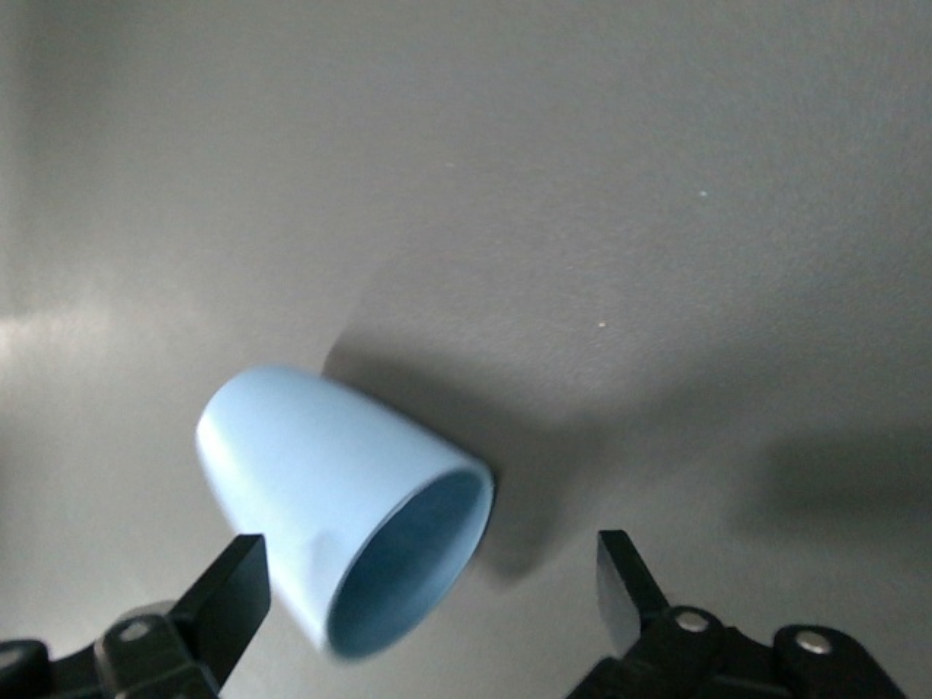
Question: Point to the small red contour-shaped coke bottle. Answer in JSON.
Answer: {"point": null}

